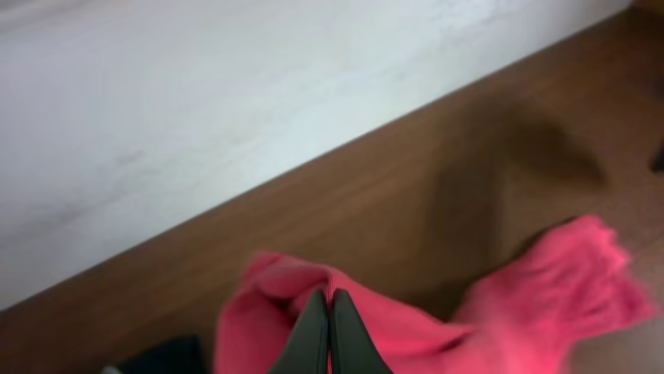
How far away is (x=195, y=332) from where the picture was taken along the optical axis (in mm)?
487

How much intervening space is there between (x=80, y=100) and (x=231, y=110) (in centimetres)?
18.1

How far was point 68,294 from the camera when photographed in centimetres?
55.5

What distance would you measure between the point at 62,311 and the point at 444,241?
0.619m

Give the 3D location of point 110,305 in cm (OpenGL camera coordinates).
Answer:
(-35.4, -18.8, -53.1)

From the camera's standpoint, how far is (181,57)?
16.25 inches

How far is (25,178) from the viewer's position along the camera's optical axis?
428mm

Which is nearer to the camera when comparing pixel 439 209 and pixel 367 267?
pixel 367 267

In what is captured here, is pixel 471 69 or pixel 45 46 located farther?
pixel 471 69

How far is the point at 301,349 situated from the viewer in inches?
2.46

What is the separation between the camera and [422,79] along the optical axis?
633 millimetres

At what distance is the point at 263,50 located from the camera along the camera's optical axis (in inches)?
17.84

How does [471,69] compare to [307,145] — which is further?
[471,69]

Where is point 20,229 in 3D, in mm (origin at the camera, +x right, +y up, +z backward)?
(-442, -59, -472)

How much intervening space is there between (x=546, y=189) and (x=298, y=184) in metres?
0.415

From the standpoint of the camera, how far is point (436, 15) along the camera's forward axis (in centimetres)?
54.2

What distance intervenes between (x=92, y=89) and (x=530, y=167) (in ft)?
2.124

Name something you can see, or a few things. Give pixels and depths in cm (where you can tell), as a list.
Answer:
- white wall (259, 94): 49.8 cm
- shirt (416, 332)
